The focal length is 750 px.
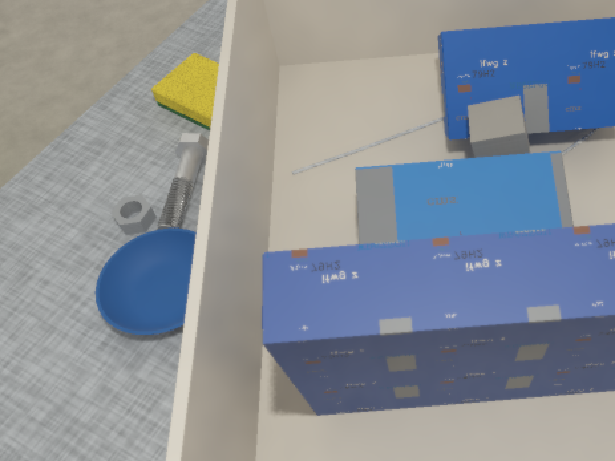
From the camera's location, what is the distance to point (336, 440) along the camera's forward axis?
570 mm

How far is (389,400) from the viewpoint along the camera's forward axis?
0.546m

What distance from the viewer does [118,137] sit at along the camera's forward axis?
80.4 cm

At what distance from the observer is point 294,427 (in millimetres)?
582

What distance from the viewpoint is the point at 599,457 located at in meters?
0.526

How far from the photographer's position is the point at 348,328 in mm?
400

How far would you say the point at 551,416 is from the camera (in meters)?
0.550

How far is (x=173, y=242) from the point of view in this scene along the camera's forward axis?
27.23 inches

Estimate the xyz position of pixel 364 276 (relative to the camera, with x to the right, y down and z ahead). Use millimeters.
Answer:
(31, 25, 410)

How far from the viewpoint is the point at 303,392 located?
51.1 centimetres

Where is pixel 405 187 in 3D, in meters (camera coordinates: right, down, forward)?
(0.079, -0.034, 0.598)
